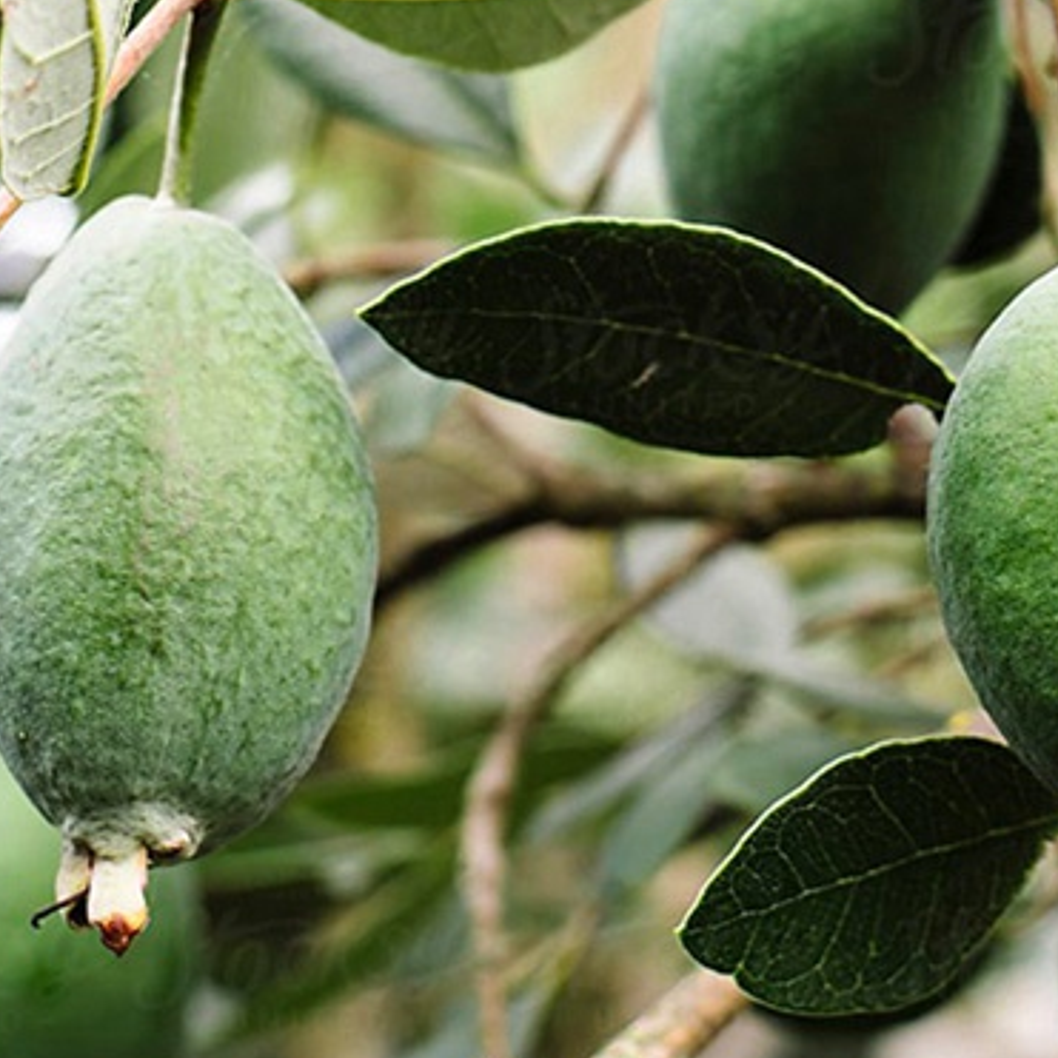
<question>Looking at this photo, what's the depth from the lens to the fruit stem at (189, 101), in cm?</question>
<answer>Depth: 35.3 cm.</answer>
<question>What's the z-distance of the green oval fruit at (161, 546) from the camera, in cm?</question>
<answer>I'd estimate 32.2 cm.</answer>
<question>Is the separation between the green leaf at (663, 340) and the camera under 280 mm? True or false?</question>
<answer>false</answer>
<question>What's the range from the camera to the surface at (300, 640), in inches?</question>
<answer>Roughly 12.9 in from the viewpoint.</answer>
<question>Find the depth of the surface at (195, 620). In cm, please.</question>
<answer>Its depth is about 32.1 cm.</answer>
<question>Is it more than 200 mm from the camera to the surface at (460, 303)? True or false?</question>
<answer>true</answer>
